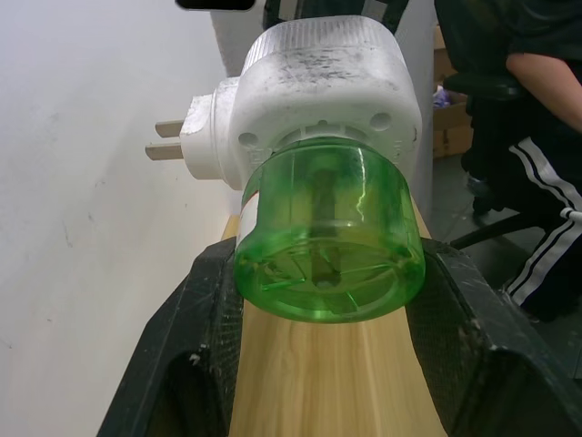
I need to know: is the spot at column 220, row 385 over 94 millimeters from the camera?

no

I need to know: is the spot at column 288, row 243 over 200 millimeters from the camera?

no

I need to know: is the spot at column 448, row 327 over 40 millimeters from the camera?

yes

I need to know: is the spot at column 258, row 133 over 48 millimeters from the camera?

yes

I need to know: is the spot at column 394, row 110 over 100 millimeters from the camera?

no

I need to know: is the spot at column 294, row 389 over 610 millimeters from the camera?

no

